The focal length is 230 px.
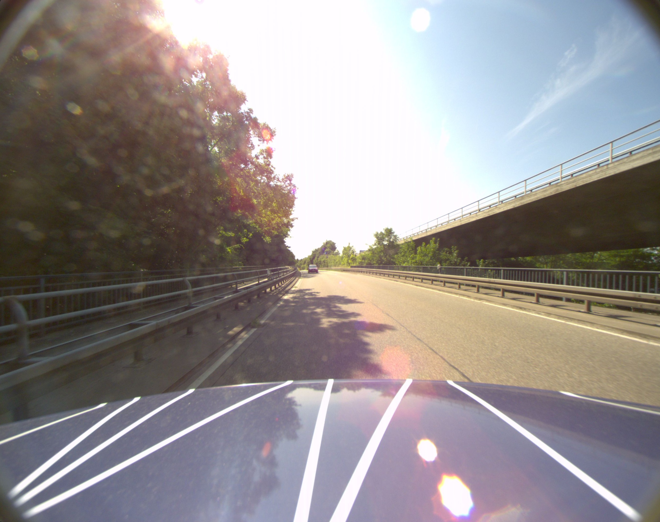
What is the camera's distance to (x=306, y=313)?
787 centimetres

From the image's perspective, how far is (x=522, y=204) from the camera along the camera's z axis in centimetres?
1636

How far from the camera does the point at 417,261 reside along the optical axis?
65.7 ft

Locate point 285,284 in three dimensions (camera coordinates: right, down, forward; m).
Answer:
(-3.52, 1.58, 17.68)

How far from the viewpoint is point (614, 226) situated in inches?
590

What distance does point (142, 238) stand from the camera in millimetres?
7153

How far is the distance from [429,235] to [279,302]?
25301 millimetres

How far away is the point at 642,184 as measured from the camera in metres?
12.3

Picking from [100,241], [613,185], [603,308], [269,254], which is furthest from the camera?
[269,254]

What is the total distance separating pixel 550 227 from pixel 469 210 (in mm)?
6094

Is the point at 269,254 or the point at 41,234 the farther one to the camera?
the point at 269,254

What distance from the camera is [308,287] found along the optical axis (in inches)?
635

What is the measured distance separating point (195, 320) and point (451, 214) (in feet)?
88.4

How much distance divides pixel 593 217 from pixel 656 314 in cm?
1700

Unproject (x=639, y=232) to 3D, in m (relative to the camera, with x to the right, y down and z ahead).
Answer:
(18.64, -1.85, 14.00)

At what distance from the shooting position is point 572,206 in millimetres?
16131

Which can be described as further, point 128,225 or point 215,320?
point 128,225

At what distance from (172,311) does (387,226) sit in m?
29.4

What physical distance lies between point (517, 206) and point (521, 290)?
1323cm

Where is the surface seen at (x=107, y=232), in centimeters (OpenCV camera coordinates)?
(-628, -87, 651)

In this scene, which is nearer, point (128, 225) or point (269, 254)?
point (128, 225)

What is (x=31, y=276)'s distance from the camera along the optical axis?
5.42 metres

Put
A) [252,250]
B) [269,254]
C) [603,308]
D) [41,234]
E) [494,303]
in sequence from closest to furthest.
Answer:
1. [603,308]
2. [41,234]
3. [494,303]
4. [252,250]
5. [269,254]
